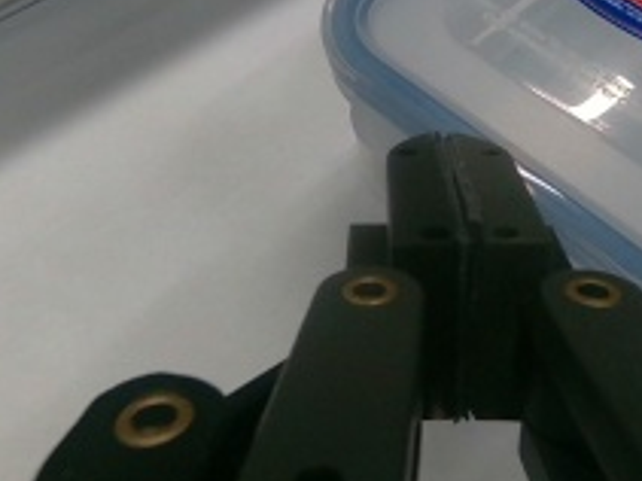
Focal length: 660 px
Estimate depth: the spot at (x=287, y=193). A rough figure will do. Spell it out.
one hundred sixty-two millimetres

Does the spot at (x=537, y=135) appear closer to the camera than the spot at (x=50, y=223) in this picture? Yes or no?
yes

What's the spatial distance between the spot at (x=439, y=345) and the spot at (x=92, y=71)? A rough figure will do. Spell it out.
one hundred thirty-nine millimetres

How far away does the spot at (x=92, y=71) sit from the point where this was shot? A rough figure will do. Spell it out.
one hundred eighty-five millimetres

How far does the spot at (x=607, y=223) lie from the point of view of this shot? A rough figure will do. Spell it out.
eighty-seven millimetres

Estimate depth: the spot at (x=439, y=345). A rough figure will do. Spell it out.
eighty-five millimetres

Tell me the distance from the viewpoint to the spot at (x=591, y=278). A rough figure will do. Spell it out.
seventy-seven millimetres

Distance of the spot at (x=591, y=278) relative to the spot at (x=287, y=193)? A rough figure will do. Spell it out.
ninety-five millimetres

